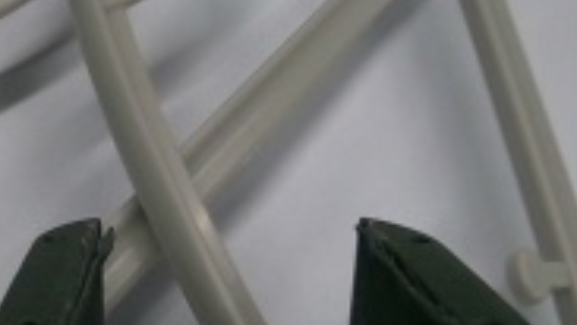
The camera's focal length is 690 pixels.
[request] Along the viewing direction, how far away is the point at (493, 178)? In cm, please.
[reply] That's 16.8 centimetres.
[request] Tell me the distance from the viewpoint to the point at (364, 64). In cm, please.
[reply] I'd estimate 17.8 centimetres.
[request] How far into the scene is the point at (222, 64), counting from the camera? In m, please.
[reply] Maybe 0.167 metres.
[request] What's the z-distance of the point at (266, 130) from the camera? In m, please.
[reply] It's 0.145 metres away.
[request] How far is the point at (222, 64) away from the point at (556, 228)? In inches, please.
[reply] Estimated: 3.2 inches.
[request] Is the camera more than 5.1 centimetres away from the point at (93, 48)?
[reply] yes
